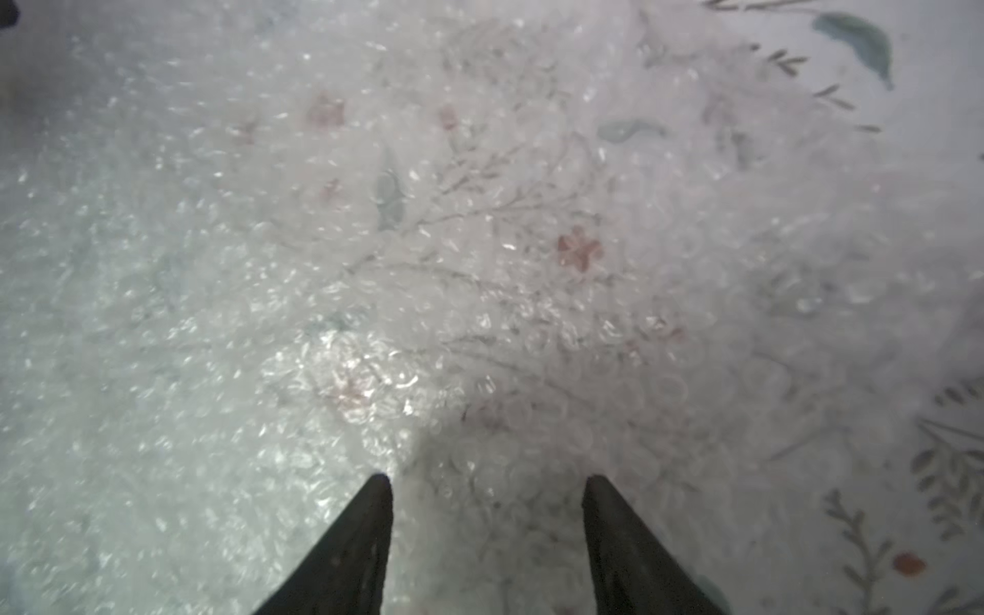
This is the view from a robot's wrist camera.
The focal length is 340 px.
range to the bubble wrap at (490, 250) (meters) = 0.114
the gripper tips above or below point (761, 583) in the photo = above
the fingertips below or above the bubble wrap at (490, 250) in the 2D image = below
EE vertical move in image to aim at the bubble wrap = up
